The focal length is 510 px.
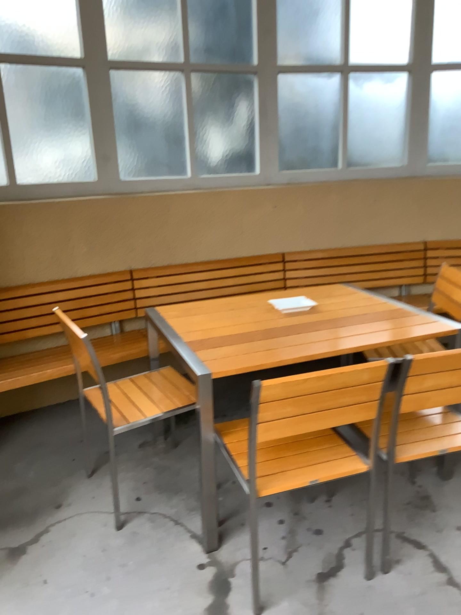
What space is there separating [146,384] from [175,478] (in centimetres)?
46

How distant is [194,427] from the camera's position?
2.89 m

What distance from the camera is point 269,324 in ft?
7.22

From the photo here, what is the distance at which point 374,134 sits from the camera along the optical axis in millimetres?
3723

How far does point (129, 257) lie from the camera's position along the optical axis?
3.21 m

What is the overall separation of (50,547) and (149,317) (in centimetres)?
99

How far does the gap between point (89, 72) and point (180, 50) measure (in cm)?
59

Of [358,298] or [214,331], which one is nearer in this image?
[214,331]

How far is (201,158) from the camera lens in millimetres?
3465

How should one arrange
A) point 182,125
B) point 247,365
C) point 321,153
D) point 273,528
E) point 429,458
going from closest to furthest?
1. point 247,365
2. point 273,528
3. point 429,458
4. point 182,125
5. point 321,153

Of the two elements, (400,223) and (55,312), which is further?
(400,223)

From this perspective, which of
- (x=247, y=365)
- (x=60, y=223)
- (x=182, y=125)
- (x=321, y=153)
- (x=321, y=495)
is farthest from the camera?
(x=321, y=153)

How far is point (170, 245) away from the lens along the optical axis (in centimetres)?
332

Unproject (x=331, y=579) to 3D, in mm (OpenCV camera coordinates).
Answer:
(358, 978, 1790)

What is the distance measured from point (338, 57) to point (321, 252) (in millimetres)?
1340

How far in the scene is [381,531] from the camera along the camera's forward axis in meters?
1.99

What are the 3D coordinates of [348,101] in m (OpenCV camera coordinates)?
(0.85, -1.42, 3.62)

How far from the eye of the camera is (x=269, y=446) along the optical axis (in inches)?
70.3

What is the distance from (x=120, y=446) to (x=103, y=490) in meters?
0.34

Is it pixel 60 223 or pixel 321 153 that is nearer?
pixel 60 223

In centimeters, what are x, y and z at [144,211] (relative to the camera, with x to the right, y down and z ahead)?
(-54, -56, 319)

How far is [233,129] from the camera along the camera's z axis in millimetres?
3480

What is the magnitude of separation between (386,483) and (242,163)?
7.98 ft
